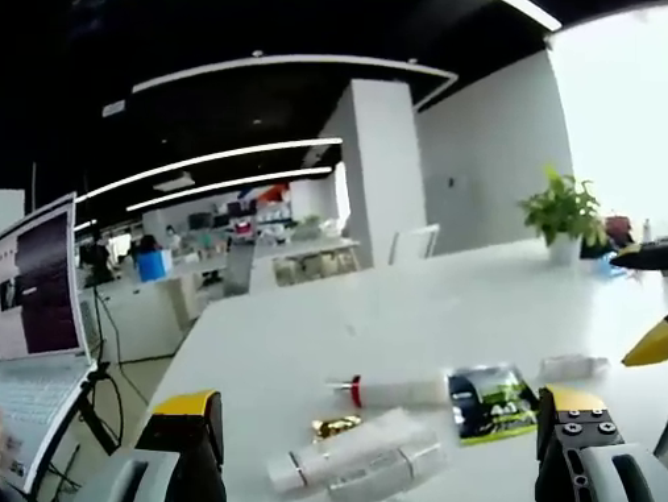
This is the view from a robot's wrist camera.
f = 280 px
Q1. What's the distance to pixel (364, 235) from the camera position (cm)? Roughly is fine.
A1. 297 centimeters

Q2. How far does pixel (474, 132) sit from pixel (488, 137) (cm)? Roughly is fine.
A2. 21 centimeters

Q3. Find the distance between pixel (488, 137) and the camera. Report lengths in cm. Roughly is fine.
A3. 239 centimeters

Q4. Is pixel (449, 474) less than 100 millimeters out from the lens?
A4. nope

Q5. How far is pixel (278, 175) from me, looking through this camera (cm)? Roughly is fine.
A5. 533 centimeters

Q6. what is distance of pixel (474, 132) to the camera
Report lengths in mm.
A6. 2556 millimeters

